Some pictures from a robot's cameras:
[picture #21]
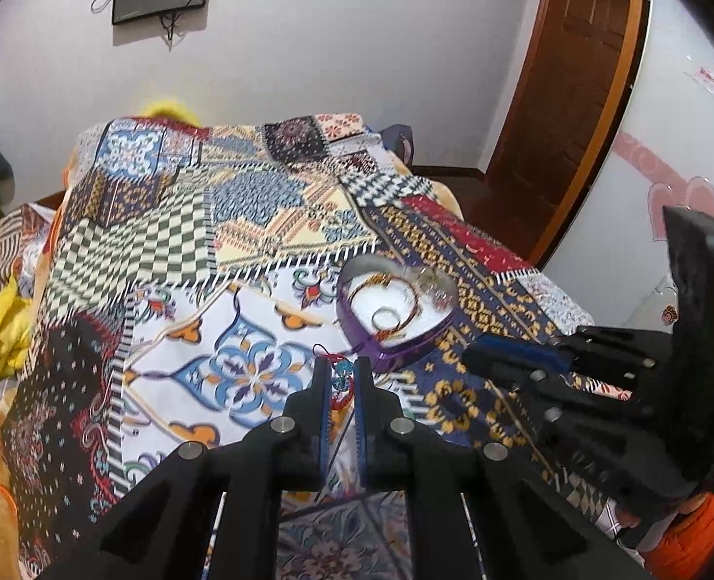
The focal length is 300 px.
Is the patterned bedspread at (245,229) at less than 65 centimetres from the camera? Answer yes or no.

Yes

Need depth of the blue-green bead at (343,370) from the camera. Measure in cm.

I'd say 21.5 centimetres.

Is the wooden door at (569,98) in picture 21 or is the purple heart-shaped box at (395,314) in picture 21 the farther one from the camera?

The wooden door is more distant.

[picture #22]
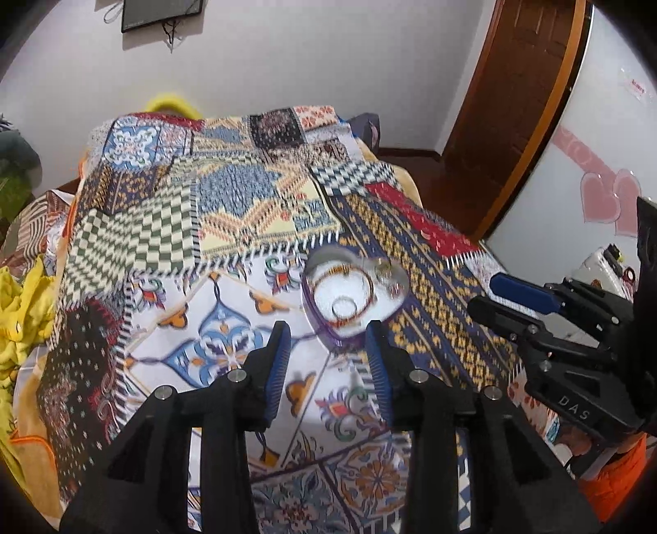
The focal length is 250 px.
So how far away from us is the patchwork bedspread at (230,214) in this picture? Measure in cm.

About 28.6 centimetres.

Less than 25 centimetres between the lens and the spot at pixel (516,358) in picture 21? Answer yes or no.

Yes

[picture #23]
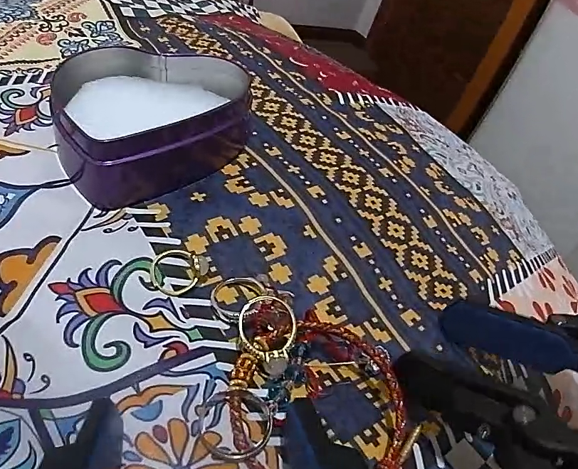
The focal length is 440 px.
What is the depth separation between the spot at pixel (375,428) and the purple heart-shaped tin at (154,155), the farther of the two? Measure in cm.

Around 3.4 centimetres, I think.

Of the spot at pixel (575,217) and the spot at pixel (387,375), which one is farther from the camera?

the spot at pixel (575,217)

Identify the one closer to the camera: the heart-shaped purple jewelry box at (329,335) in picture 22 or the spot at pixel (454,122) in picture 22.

The closer one is the heart-shaped purple jewelry box at (329,335) in picture 22.

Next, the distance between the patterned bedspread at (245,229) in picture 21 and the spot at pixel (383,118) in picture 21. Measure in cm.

About 148.8 centimetres, straight-line.

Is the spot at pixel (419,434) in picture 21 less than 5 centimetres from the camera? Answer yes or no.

No

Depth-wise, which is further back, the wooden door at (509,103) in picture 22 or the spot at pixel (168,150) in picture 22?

It's the wooden door at (509,103) in picture 22.

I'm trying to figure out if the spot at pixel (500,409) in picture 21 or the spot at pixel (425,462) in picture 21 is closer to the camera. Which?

The spot at pixel (425,462) in picture 21, it seems.

